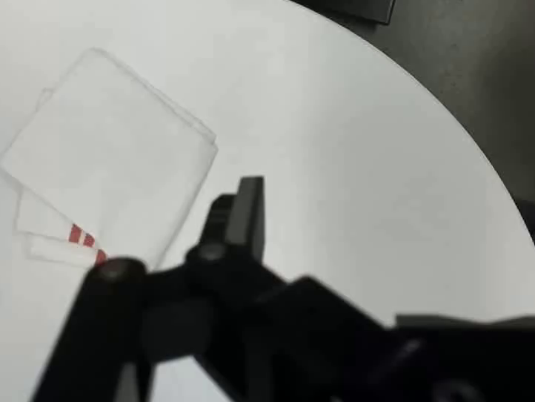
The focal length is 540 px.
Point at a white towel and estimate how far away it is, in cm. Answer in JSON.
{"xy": [109, 156], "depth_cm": 53.8}
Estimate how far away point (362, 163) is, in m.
0.54
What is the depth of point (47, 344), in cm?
55.5
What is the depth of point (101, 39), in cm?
53.1
